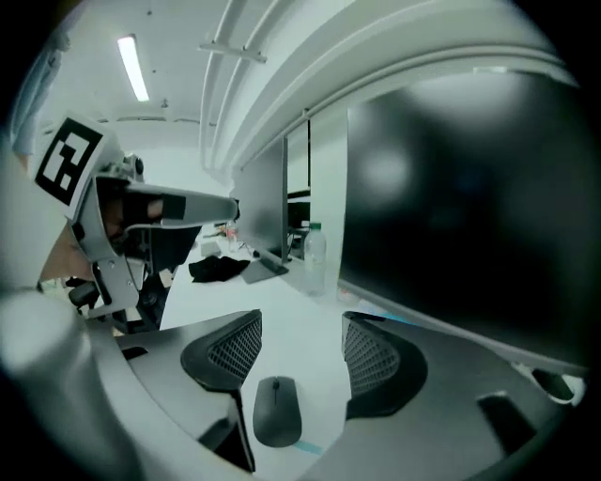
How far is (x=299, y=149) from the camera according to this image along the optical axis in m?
1.010

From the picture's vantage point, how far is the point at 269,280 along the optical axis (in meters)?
0.508

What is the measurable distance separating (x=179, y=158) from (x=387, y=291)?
342.5 cm

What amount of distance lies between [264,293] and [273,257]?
0.434 feet

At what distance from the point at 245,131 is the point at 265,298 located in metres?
1.764

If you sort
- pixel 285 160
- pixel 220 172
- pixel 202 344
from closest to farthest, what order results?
pixel 202 344 → pixel 285 160 → pixel 220 172

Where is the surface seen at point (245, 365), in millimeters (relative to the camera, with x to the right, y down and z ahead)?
(-36, 80, 70)

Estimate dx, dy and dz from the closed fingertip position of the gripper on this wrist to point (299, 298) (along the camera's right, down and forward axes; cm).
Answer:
(-0.2, 11.5, 29.4)

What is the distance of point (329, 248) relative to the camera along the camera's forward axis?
89.7cm

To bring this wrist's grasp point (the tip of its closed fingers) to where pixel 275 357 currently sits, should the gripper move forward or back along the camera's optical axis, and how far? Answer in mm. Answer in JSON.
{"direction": "forward", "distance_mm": 105}

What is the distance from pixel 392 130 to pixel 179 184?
3.173 meters

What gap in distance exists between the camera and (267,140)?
1.277 meters

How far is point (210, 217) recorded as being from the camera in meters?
0.116

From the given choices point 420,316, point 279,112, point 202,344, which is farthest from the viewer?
point 279,112

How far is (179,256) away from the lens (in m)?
0.132

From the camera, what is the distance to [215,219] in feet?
0.398

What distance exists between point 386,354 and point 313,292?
0.365 m

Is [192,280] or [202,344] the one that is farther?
[192,280]

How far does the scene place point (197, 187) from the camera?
223.4cm

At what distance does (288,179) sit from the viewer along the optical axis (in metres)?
1.172

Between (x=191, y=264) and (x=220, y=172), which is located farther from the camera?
(x=220, y=172)

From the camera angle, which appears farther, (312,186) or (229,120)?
(229,120)

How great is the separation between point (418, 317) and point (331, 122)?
102.6 centimetres

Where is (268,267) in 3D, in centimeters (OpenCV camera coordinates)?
(-14.9, 11.4, 60.6)

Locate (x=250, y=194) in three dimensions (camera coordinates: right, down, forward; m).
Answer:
(-0.198, -0.178, 0.511)

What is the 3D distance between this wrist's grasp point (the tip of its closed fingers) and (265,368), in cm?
19.0

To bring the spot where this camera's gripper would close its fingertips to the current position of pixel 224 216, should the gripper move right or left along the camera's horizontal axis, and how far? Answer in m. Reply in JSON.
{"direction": "left", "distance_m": 0.070}
